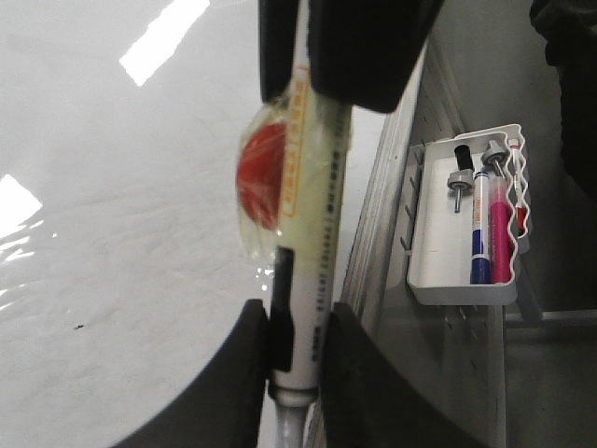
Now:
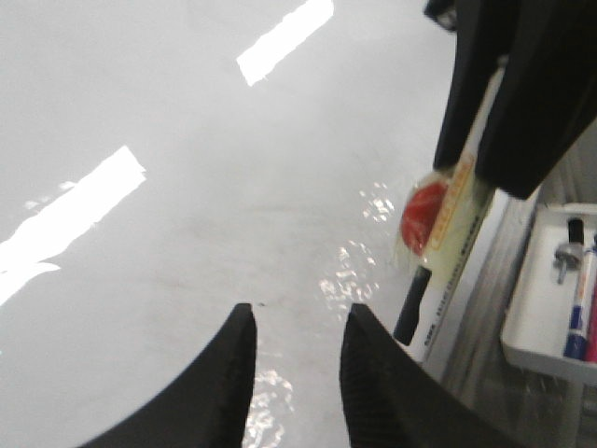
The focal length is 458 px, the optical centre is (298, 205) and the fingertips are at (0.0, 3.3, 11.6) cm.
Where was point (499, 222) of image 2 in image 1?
[374, 163]
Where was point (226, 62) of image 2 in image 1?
[18, 39]
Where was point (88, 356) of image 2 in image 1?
out of view
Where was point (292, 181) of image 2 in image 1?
[116, 164]
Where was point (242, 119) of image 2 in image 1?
[46, 103]
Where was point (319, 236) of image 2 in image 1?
[158, 222]
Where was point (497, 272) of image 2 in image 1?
[377, 214]
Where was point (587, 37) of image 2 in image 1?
out of view
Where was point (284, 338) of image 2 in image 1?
[116, 362]
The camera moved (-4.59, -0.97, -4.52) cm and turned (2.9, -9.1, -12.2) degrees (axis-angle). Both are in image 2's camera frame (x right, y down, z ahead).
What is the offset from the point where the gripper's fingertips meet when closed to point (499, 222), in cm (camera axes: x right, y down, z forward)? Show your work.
Same point in image 1: (374, 163)
Lens distortion: small
Corrected for the turn = (374, 163) rotated by (-2.9, 9.1, 12.2) degrees = (456, 210)
Disparity in x = 456 - 499 = -43 px
Pixels from centre = 456 - 298 = 158 px
Depth = (focal length * move right - pixels from centre * move ahead) / disparity = (458 * (-4.59) - 158 * (-4.52)) / (-43) = (-2102.22 - (-714.16)) / (-43) = -1388.06 / (-43) = 32.3 cm
Right of the camera ~ 14.0 cm
Down from the camera ~ 1.2 cm
Offset = (right, down, depth) - fingertips = (14.0, 1.2, 32.3) - (0.0, 3.3, 11.6) = (14.0, -2.1, 20.7) cm
Between the fingers? no
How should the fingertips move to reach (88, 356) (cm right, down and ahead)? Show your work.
Same point in image 1: out of view, so can't triangulate
Depth by eye ~ 20.3 cm
Right of the camera = (x - centre x) * depth / focal length = (88 - 298) * 20.3 / 458 = -9.3 cm
Down from the camera = (y - centre y) * depth / focal length = (356 - 205) * 20.3 / 458 = 6.7 cm
Offset = (right, down, depth) - fingertips = (-9.3, 6.7, 20.3) - (0.0, 3.3, 11.6) = (-9.3, 3.4, 8.7) cm
Between the fingers? no
